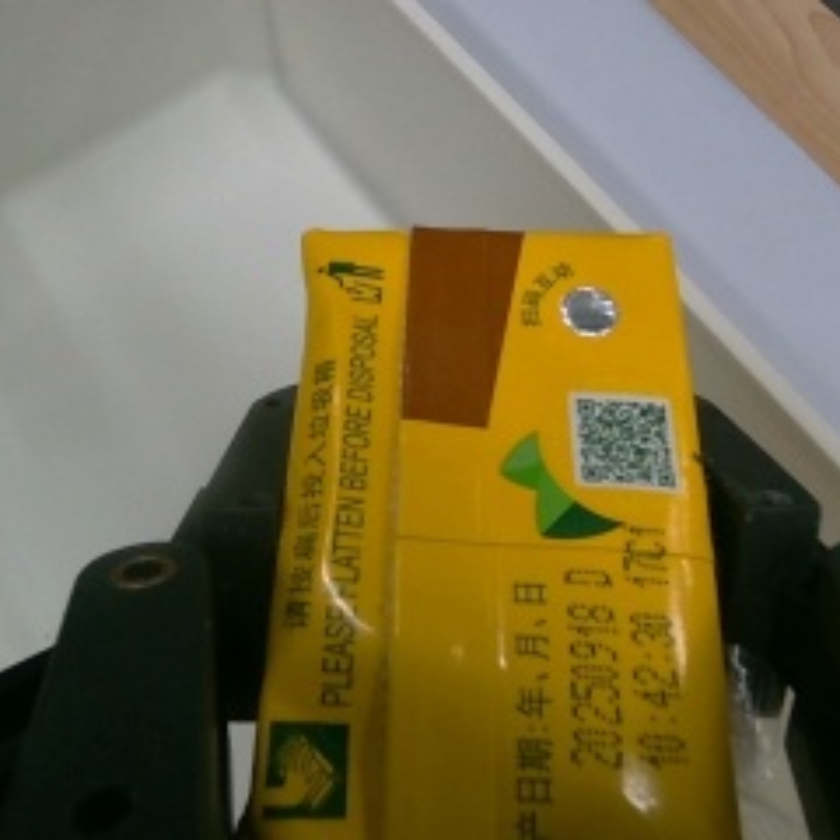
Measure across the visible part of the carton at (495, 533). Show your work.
Actual size ~ 4.3 cm
Edge pixels: (281, 533), (708, 533)
Size in the image = 708 - 281 = 427 px
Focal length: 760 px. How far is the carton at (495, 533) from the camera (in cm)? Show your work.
Distance from the camera = focal length * actual size / size in the image = 760 * 4.3 / 427 = 7.7 cm
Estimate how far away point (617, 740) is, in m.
0.067
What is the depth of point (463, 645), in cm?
7.0
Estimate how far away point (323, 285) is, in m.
0.087
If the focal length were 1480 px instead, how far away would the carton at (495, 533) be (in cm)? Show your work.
Distance from the camera = focal length * actual size / size in the image = 1480 * 4.3 / 427 = 14.9 cm
